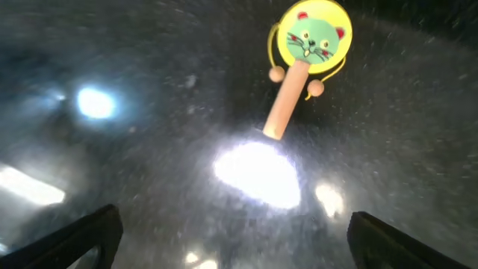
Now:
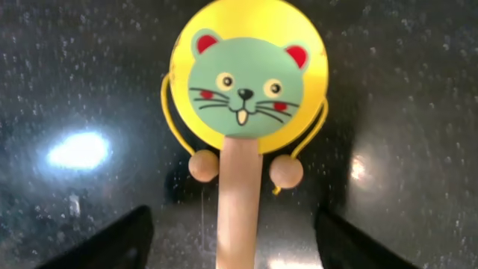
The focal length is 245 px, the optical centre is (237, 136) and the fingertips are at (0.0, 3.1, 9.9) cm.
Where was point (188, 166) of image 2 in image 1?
[268, 73]
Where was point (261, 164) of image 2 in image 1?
[306, 78]
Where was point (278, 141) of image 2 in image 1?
[318, 69]
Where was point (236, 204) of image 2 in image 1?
[289, 91]
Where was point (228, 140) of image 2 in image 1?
[297, 60]
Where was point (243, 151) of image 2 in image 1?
[302, 68]
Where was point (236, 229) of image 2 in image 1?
[285, 101]
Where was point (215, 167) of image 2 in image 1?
[283, 75]
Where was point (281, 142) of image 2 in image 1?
[319, 70]
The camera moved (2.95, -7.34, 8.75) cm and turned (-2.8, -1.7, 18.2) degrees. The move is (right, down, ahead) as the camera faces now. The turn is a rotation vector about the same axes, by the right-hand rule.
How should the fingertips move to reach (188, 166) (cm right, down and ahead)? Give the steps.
Same point in image 1: (268, 73)
Lens distortion: small
With the camera's turn undone = (268, 73) rotated by (2.8, 1.7, -18.2) degrees = (252, 52)
Parallax in y = 52 - 166 = -114 px
Pixels from centre = 52 - 136 = -84 px
Depth = (focal length · move down - pixels from centre · move ahead) / parallax = (245 · (-7.34) - (-84) · 8.75) / (-114) = (-1798.3 - (-735)) / (-114) = -1063.3 / (-114) = 9.3 cm
Right of the camera = (x - centre x) · depth / focal length = (188 - 237) · 9.3 / 245 = -1.9 cm
Down from the camera = (y - centre y) · depth / focal length = (166 - 136) · 9.3 / 245 = 1.1 cm
From the fingertips = (right, down, depth) - fingertips = (-1.9, 1.1, 9.3) - (0.0, 3.1, 9.9) = (-1.9, -2.0, -0.6) cm
Would the fingertips close on that exact spot? no
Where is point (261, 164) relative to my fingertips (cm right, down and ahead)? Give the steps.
Same point in image 1: (306, 78)
Lens distortion: small
With the camera's turn undone = (306, 78) rotated by (2.8, 1.7, -18.2) degrees = (291, 45)
Parallax in y = 45 - 164 = -119 px
Pixels from centre = 45 - 136 = -91 px
Depth = (focal length · move down - pixels from centre · move ahead) / parallax = (245 · (-7.34) - (-91) · 8.75) / (-119) = (-1798.3 - (-796.25)) / (-119) = -1002.05 / (-119) = 8.4 cm
Right of the camera = (x - centre x) · depth / focal length = (261 - 237) · 8.4 / 245 = 0.8 cm
Down from the camera = (y - centre y) · depth / focal length = (164 - 136) · 8.4 / 245 = 1.0 cm
From the fingertips = (right, down, depth) - fingertips = (0.8, 1.0, 8.4) - (0.0, 3.1, 9.9) = (0.8, -2.1, -1.5) cm
Would the fingertips close on that exact spot? no
